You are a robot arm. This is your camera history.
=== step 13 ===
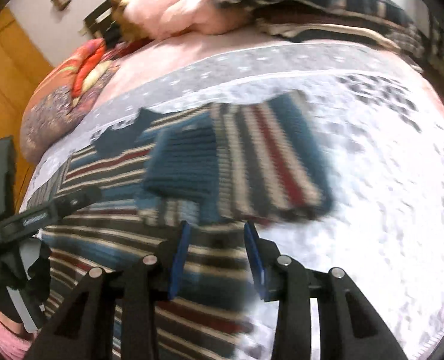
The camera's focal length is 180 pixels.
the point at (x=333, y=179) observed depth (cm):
17
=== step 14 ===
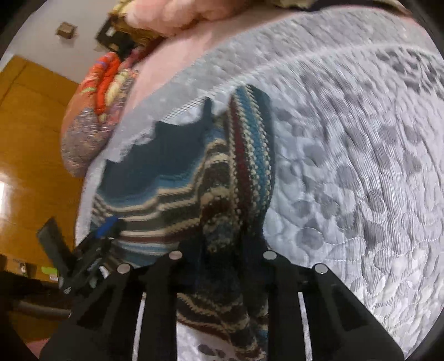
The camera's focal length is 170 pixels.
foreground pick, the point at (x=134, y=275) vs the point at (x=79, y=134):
point at (x=134, y=275)
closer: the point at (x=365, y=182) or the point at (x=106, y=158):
point at (x=365, y=182)
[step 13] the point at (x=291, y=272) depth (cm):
7
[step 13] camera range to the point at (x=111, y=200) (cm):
25
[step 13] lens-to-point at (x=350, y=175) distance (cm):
16
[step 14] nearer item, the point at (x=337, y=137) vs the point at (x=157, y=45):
point at (x=337, y=137)
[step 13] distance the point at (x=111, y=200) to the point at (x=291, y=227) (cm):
26
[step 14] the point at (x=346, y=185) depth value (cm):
13
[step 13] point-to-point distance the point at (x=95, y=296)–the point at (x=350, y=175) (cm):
23
